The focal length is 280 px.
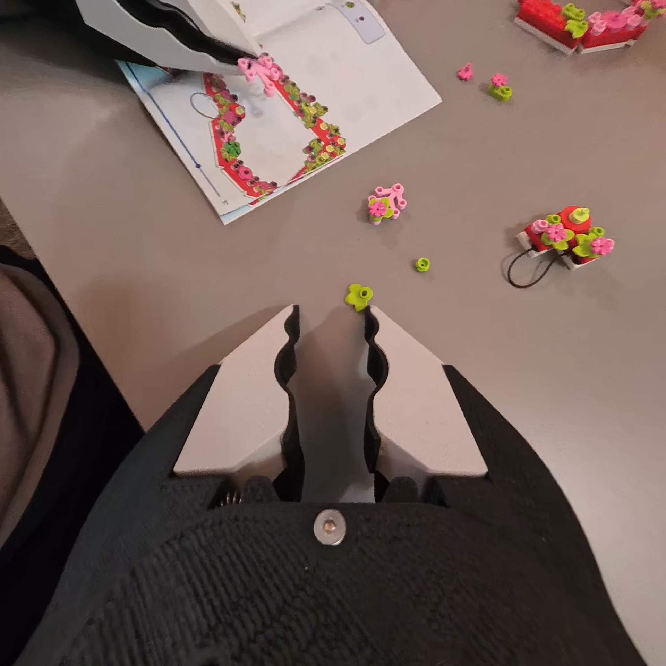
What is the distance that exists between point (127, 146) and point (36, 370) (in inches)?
7.33

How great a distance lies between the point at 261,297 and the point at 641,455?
0.21m

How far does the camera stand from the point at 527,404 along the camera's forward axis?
14.3 centimetres

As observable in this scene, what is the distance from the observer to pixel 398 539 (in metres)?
0.05

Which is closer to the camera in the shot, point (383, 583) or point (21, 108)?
point (383, 583)

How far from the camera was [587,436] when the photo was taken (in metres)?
0.14

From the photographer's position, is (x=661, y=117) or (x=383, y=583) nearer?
(x=383, y=583)

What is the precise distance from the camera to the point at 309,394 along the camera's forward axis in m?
0.15

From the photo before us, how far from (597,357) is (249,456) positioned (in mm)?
181

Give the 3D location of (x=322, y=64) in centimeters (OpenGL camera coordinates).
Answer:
(-0.8, 18.4, -19.2)

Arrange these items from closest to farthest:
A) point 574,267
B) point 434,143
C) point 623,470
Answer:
point 623,470
point 574,267
point 434,143

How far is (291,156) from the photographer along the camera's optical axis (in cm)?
18.1

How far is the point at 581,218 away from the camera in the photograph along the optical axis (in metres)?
0.15

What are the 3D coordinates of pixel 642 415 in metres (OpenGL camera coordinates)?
(0.156, -0.042, -0.141)

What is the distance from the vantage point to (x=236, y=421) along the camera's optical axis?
0.245 ft

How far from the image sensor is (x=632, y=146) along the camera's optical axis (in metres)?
0.18

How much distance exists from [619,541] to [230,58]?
321 millimetres

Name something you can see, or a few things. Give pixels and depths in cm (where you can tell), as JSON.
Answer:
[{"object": "red arc assembly", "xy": [576, 25], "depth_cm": 19.0}, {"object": "lime stud", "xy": [422, 265], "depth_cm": 16.1}, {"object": "booklet", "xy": [342, 90], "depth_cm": 19.1}, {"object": "flower", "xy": [386, 203], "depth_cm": 16.5}, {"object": "black cord", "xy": [509, 270]}]
